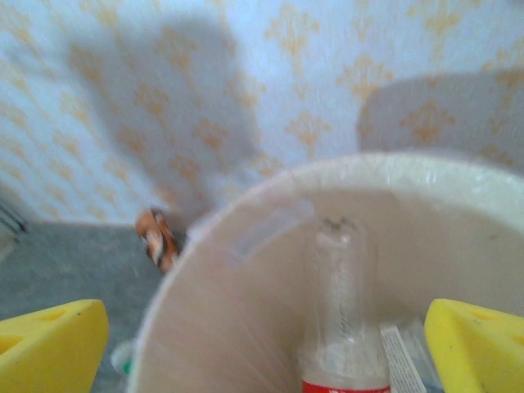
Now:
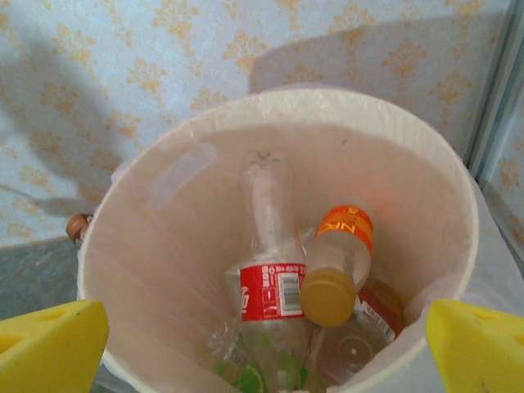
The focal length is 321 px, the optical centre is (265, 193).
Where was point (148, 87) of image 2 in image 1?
[243, 101]
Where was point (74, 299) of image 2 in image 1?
[130, 297]
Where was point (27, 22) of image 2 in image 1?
[135, 21]
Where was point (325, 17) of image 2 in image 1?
[483, 50]
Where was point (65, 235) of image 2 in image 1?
[133, 226]
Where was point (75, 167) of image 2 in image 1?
[154, 167]
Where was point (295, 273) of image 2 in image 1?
out of view
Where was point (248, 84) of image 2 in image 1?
[358, 115]
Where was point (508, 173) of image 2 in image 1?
out of view
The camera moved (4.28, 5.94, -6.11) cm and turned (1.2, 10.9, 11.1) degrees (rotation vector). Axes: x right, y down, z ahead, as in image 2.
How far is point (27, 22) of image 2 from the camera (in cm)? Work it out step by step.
Match in image 1: (135, 21)
Lens distortion: small
Corrected for the turn = (135, 21) rotated by (-1.2, -10.9, -11.1) degrees = (24, 48)
Parallax in y = 48 - 22 = 26 px
Pixels from centre = 48 - 193 = -145 px
Depth = (focal length · move down - pixels from centre · move ahead) / parallax = (321 · 5.94 - (-145) · (-6.11)) / 26 = (1906.74 - 885.95) / 26 = 1020.79 / 26 = 39.3 cm
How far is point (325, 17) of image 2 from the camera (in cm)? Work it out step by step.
Match in image 1: (483, 50)
Lens distortion: small
Corrected for the turn = (483, 50) rotated by (-1.2, -10.9, -11.1) degrees = (375, 41)
Parallax in x = 375 - 325 = 50 px
Pixels from centre = 375 - 265 = 110 px
Depth = (focal length · move right - pixels from centre · move ahead) / parallax = (321 · 4.28 - 110 · (-6.11)) / 50 = (1373.88 - (-672.1)) / 50 = 2045.98 / 50 = 40.9 cm
